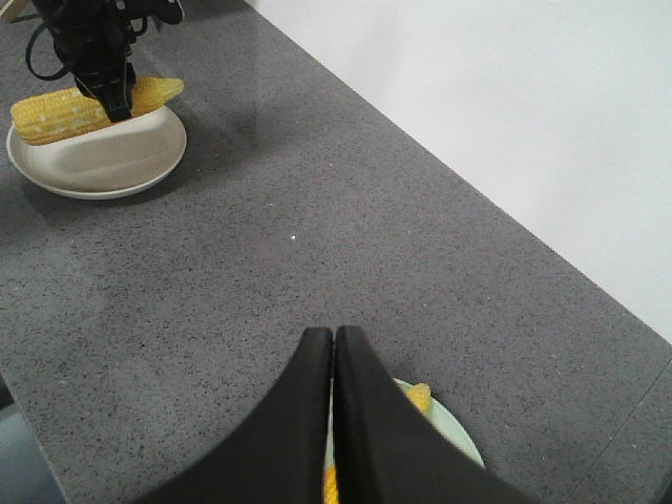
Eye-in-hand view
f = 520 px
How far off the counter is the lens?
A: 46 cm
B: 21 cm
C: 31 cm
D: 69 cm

A

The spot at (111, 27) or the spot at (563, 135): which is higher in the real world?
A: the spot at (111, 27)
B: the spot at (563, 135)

A

